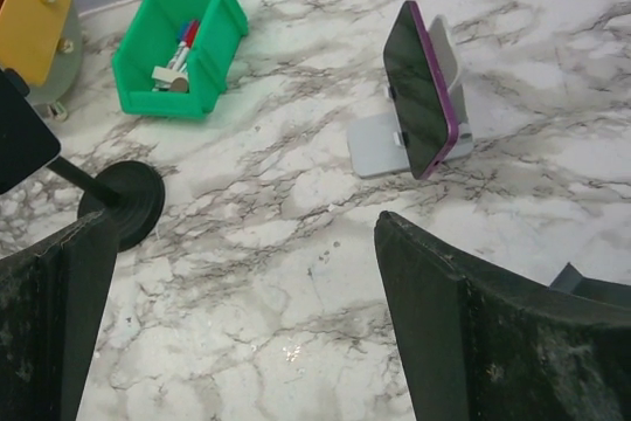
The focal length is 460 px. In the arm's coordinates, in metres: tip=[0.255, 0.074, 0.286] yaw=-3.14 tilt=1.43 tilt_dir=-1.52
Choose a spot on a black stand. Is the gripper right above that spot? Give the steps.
Black stand: pixel (129, 190)
Where the gripper would land: (378, 356)
Offset right in the image ≈ -0.252 m
Offset up in the image ≈ 0.190 m
Image right, in the arm's axes = (cos(yaw), sin(yaw)) = (cos(-3.14), sin(-3.14)) = (-1.000, -0.002)
Image up, in the arm's axes = (-sin(yaw), cos(yaw)) = (0.002, -1.000)
Move = offset right × image right + offset up × image up = -0.252 × (-1.000, -0.002) + 0.190 × (0.002, -1.000) = (0.252, -0.189) m
Goal = tip + move = (0.255, 0.074) + (0.252, -0.189) = (0.507, -0.115) m
Distance to move = √(0.252² + (-0.189)²) = 0.315 m
Lined up (within 0.02 m)? 0.315 ≥ 0.02, so no
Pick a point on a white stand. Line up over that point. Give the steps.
White stand: pixel (375, 144)
Where the gripper would land: (378, 356)
Offset right in the image ≈ 0.026 m
Offset up in the image ≈ 0.192 m
Image right, in the arm's axes = (cos(yaw), sin(yaw)) = (cos(-3.14), sin(-3.14)) = (-1.000, -0.002)
Image up, in the arm's axes = (-sin(yaw), cos(yaw)) = (0.002, -1.000)
Move = offset right × image right + offset up × image up = 0.026 × (-1.000, -0.002) + 0.192 × (0.002, -1.000) = (-0.026, -0.192) m
Goal = tip + move = (0.255, 0.074) + (-0.026, -0.192) = (0.229, -0.118) m
Distance to move = √((-0.026)² + (-0.192)²) = 0.194 m
Lined up before the move (within 0.02 m)? 0.194 ≥ 0.02, so no
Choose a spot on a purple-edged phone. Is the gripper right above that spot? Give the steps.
Purple-edged phone: pixel (427, 117)
Where the gripper would land: (378, 356)
Offset right in the image ≈ 0.073 m
Offset up in the image ≈ 0.153 m
Image right, in the arm's axes = (cos(yaw), sin(yaw)) = (cos(-3.14), sin(-3.14)) = (-1.000, -0.002)
Image up, in the arm's axes = (-sin(yaw), cos(yaw)) = (0.002, -1.000)
Move = offset right × image right + offset up × image up = 0.073 × (-1.000, -0.002) + 0.153 × (0.002, -1.000) = (-0.073, -0.153) m
Goal = tip + move = (0.255, 0.074) + (-0.073, -0.153) = (0.182, -0.079) m
Distance to move = √((-0.073)² + (-0.153)²) = 0.170 m
Lined up (within 0.02 m)? 0.170 ≥ 0.02, so no
